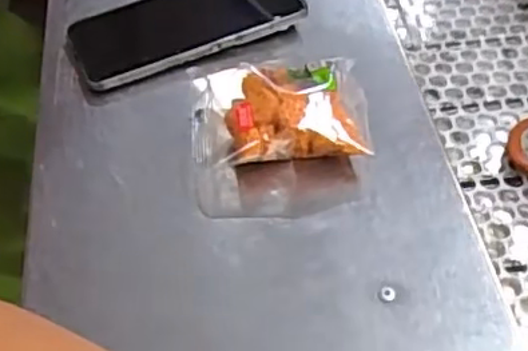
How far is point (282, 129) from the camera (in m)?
0.427
